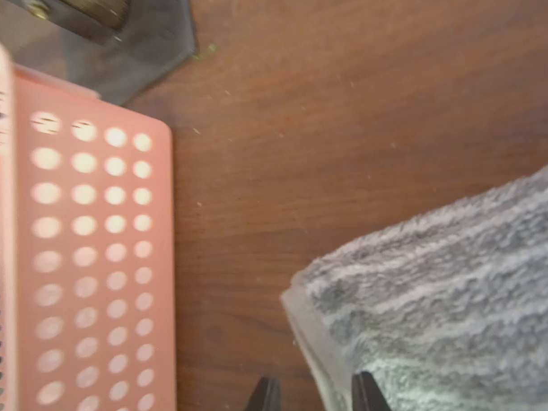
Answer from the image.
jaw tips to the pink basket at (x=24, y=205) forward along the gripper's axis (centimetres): 5
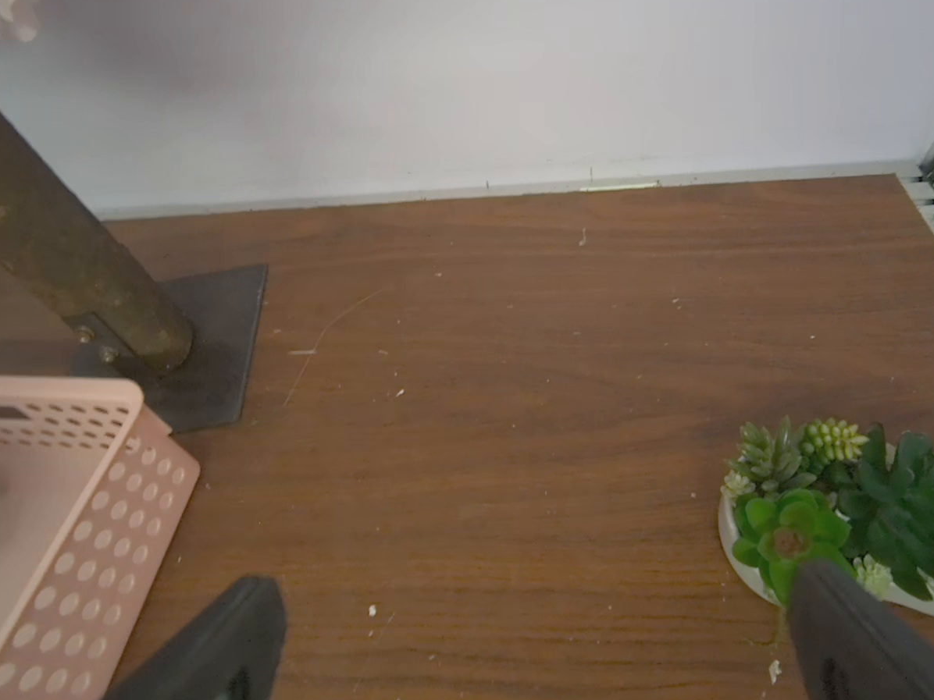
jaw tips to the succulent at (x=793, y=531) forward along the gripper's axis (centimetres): 12
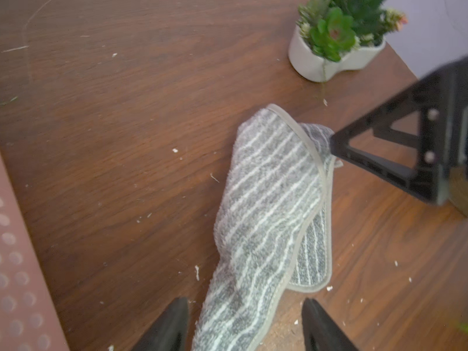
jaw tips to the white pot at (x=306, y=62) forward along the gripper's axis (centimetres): 26
